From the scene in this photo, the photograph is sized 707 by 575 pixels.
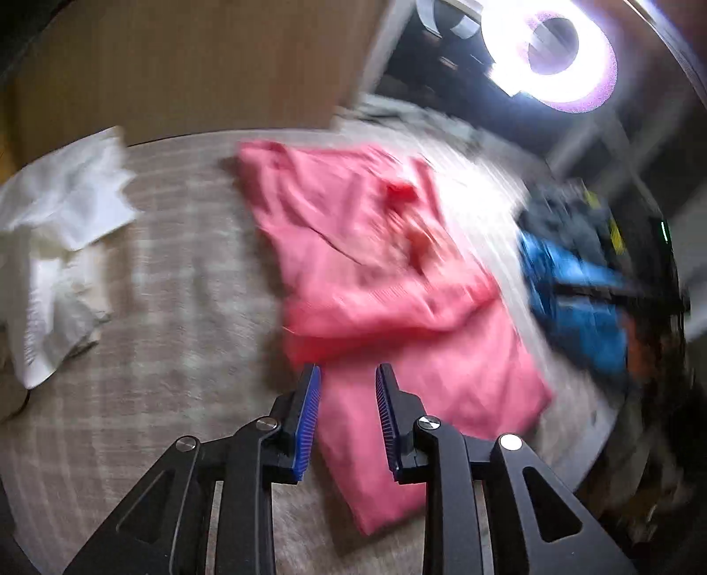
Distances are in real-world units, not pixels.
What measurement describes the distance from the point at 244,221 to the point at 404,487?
282mm

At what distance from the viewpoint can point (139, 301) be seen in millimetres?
184

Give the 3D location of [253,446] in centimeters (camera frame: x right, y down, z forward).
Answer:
(-2.7, 4.2, 6.5)

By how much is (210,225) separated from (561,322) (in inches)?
18.04

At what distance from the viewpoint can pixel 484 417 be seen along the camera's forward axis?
216 millimetres

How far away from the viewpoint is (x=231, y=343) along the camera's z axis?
0.642 feet

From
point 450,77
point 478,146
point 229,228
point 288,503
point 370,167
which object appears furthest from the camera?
point 478,146

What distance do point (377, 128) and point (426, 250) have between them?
1.146 ft

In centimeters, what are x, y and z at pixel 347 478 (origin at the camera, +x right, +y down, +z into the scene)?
(-0.2, 13.0, 16.5)

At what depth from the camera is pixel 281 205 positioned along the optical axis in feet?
0.868

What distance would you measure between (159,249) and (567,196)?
0.693m

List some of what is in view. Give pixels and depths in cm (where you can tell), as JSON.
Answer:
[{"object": "crumpled white garment", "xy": [58, 247]}, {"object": "bright ring lamp", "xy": [552, 48]}, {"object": "pink garment", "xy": [397, 309]}, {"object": "brown board", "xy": [185, 66]}, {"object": "beige checked cloth", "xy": [176, 274], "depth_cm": 20.8}]

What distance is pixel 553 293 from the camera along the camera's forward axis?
307mm

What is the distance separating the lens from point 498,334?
0.270m

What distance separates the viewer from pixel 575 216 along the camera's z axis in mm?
383

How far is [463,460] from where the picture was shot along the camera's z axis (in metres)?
0.058

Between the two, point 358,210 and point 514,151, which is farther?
point 514,151

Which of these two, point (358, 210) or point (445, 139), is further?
point (445, 139)
